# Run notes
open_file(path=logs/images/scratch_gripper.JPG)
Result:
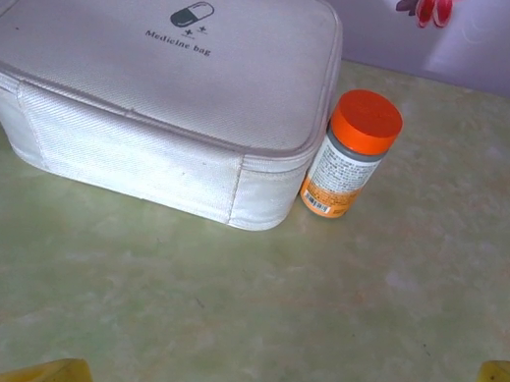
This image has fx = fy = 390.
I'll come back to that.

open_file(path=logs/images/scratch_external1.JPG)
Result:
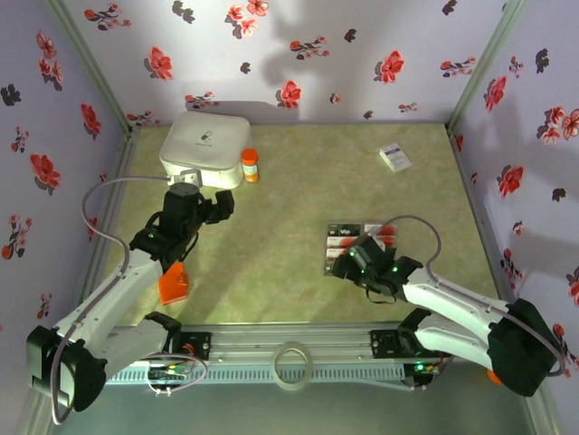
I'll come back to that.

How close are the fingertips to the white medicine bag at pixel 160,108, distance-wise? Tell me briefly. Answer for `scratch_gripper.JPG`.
I estimate 8.8 in.
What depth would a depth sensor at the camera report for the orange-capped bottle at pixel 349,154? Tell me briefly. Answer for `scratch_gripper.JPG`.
Approximately 11.4 in.
